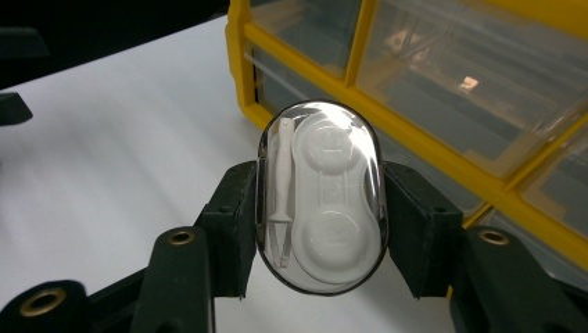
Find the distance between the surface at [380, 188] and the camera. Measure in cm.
That's 8.4 cm.
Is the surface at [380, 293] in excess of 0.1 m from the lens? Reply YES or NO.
YES
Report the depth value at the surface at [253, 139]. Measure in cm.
Close to 34.1 cm.
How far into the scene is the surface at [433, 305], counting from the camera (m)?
The surface at [433, 305] sits about 0.241 m away.
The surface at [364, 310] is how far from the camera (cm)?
Roughly 23.6 cm.
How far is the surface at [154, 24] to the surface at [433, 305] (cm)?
Close to 154.7 cm.
